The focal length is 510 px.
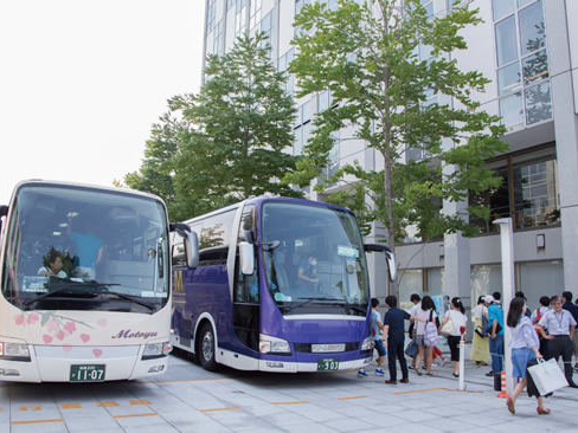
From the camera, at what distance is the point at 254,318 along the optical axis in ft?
30.7

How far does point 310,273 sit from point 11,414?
5.29 meters

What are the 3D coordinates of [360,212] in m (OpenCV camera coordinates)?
(2.00, -0.12, 14.22)

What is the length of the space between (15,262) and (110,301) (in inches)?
56.3

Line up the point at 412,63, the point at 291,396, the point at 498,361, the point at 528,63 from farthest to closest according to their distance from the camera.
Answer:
the point at 528,63 > the point at 412,63 > the point at 498,361 > the point at 291,396

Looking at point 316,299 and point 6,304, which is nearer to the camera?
point 6,304

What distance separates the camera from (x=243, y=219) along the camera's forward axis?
33.9 feet

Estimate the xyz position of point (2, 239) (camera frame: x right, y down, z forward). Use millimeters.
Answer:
(-4364, 353, 7731)

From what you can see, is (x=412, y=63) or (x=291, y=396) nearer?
(x=291, y=396)

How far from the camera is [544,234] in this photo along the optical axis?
1665 cm

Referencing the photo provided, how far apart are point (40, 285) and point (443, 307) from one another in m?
13.8

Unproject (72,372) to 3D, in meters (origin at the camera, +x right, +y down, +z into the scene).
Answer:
(-3.06, 2.21, 7.19)

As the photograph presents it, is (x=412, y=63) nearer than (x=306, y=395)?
No

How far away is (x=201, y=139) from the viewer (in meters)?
19.0

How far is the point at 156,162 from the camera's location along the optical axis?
28.2m

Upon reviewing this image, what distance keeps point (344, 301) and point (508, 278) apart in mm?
2982

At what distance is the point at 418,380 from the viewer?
36.3ft

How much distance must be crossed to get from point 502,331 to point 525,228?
7698mm

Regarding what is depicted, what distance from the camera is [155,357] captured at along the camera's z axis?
26.3ft

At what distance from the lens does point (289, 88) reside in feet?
95.5

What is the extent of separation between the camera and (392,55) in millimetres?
13011

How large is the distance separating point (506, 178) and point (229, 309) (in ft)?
42.0

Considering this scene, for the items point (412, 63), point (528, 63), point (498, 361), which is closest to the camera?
point (498, 361)
